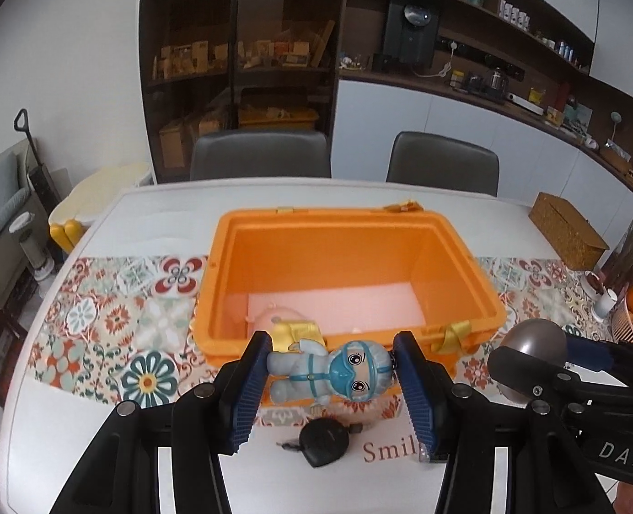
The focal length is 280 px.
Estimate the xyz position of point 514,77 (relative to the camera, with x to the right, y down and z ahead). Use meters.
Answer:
(1.219, -1.156, 1.172)

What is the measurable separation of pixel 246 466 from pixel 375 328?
248 mm

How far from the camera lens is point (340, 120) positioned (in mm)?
1017

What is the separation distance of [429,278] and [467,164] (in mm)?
567

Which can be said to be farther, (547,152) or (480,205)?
(547,152)

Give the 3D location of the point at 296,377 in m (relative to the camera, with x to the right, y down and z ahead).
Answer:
(-0.008, 0.046, 0.101)

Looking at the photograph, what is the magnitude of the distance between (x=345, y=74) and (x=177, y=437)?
3.750 ft

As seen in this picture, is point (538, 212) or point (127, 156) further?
point (127, 156)

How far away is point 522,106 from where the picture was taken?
1.104 metres

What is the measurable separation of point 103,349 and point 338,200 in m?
0.567

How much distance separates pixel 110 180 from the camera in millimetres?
1246

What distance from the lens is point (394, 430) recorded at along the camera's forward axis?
278 millimetres

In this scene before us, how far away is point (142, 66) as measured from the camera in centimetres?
82.6

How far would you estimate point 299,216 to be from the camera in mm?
338

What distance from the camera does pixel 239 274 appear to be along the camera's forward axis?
1.128 feet

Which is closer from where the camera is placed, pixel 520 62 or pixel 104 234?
pixel 104 234

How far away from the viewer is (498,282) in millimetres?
473

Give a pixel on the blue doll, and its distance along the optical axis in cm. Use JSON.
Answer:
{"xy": [335, 369], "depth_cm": 9.7}
